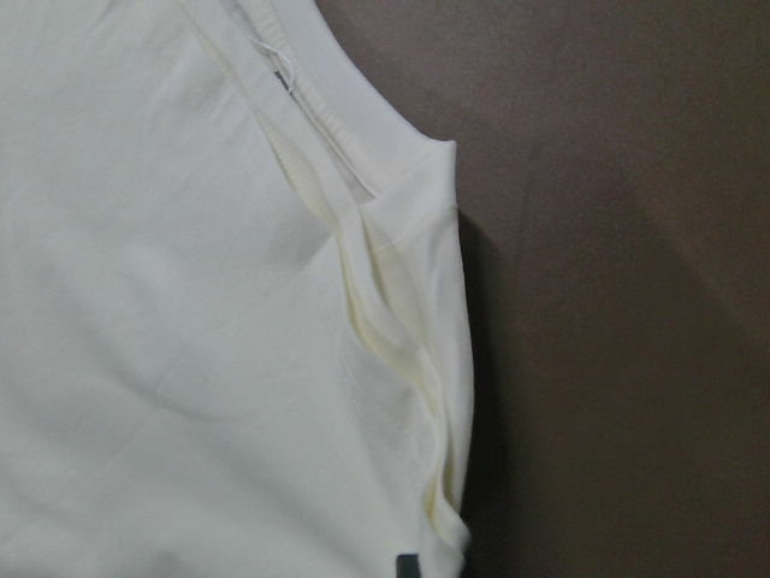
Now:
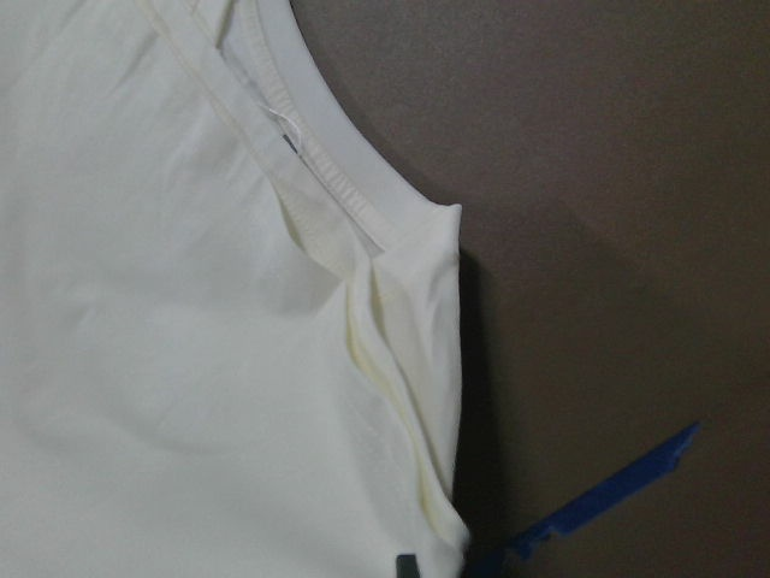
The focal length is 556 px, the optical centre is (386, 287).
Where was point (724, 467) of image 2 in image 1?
out of view
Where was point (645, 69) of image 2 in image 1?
out of view
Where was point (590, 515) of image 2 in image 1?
out of view
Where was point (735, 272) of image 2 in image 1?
out of view
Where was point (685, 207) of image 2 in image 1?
out of view
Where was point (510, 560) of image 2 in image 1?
out of view
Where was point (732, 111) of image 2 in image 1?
out of view
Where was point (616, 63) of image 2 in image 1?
out of view
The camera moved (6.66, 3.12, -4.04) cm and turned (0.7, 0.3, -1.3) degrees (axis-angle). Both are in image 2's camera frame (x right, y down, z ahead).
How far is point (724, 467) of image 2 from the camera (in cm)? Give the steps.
Match in image 1: out of view, so can't triangulate
Estimated depth ~ 21.0 cm
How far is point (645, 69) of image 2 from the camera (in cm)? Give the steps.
Match in image 1: out of view, so can't triangulate
Estimated depth ~ 22.5 cm
